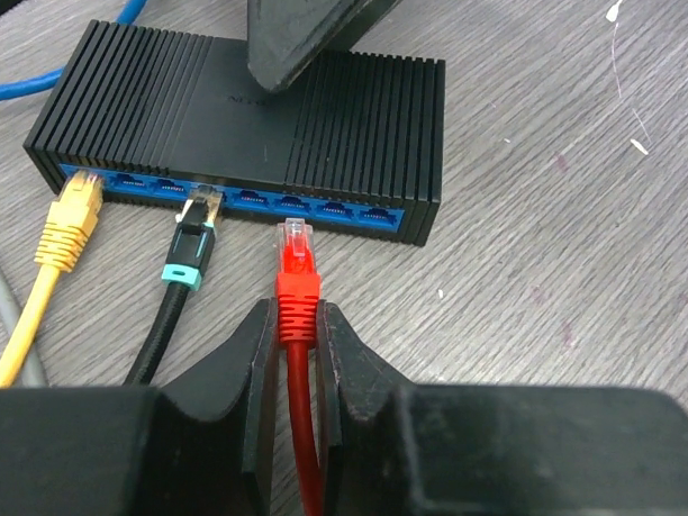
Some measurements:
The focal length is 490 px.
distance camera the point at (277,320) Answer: 13.0 centimetres
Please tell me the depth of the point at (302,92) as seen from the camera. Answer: 17.6 centimetres
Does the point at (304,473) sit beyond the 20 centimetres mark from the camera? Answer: nope
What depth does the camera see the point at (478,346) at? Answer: 16.3 centimetres
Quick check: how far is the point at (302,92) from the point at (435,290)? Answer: 8.5 centimetres
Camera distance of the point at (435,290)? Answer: 17.1 centimetres
